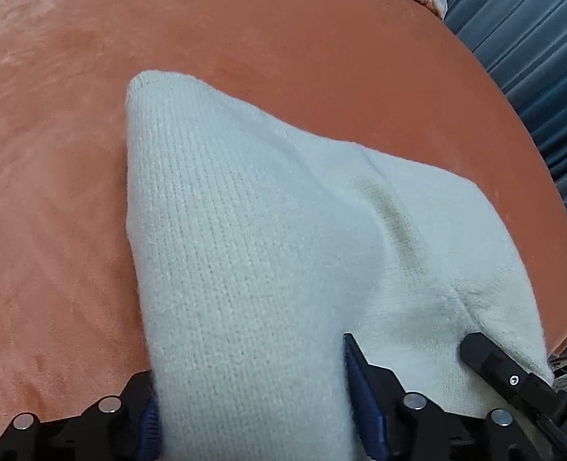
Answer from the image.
Operator: Verify: the orange plush blanket seen at column 67, row 173 has smaller depth from the camera than the spot at pixel column 348, row 456.
A: Yes
B: No
Robot: B
Operator: Looking at this photo, what's the depth of the spot at pixel column 165, row 186?
A: 65 mm
B: 115 mm
Robot: B
Operator: Guess how far the spot at pixel column 100, row 388 is from the lens.
A: 216 mm
B: 121 mm
Robot: B
Operator: depth of the spot at pixel column 446, row 365
A: 355 mm
B: 735 mm
C: 172 mm
D: 83 mm
Robot: C
Operator: Looking from the camera, how much further away is the spot at pixel column 400, row 27 than the spot at pixel column 3, row 314?
A: 458 mm
B: 683 mm
C: 1018 mm
Robot: A
